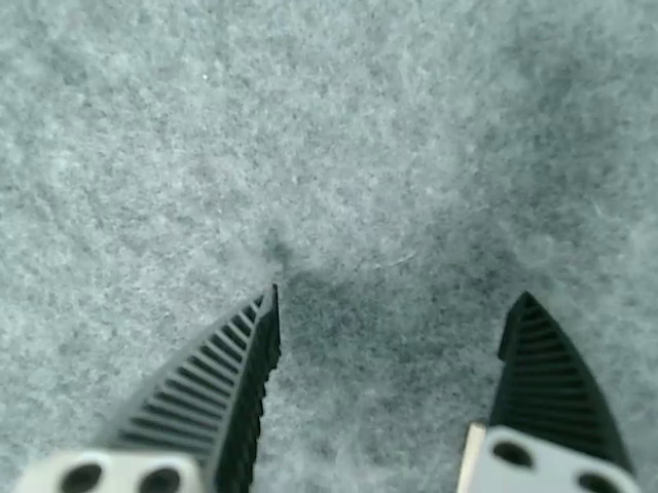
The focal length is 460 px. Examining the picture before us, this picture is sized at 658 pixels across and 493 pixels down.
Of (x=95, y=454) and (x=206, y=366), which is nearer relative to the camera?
(x=95, y=454)

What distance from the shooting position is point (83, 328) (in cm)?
12.9

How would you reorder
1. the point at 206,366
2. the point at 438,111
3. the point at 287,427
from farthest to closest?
the point at 287,427 → the point at 438,111 → the point at 206,366

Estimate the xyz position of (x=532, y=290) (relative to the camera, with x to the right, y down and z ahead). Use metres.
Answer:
(0.056, 0.011, 0.128)

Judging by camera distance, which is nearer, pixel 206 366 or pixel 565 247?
pixel 206 366

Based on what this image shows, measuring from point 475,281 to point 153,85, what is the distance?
9.7 centimetres

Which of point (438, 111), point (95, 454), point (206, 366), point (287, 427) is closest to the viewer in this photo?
point (95, 454)

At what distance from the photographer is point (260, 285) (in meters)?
0.13

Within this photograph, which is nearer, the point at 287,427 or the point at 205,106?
the point at 205,106

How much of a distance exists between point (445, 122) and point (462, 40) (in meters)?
0.02

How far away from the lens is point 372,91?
0.11 meters

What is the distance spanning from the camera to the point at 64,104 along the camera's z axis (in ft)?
0.37

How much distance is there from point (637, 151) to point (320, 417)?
112mm

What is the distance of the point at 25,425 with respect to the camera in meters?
0.14

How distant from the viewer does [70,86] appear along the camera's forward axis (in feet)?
0.37

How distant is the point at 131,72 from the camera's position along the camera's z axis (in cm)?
11.2

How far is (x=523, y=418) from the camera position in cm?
8.0

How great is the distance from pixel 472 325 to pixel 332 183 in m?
0.06

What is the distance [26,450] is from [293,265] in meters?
0.10

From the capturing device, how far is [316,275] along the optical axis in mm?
126

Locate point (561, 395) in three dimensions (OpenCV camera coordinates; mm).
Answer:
(42, 27, 84)

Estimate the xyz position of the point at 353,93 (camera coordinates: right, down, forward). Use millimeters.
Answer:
(6, -38, 114)

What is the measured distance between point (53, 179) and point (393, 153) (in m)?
0.09
